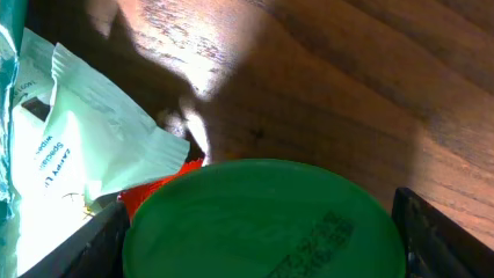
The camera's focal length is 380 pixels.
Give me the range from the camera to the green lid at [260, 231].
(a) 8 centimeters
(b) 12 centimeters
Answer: (a)
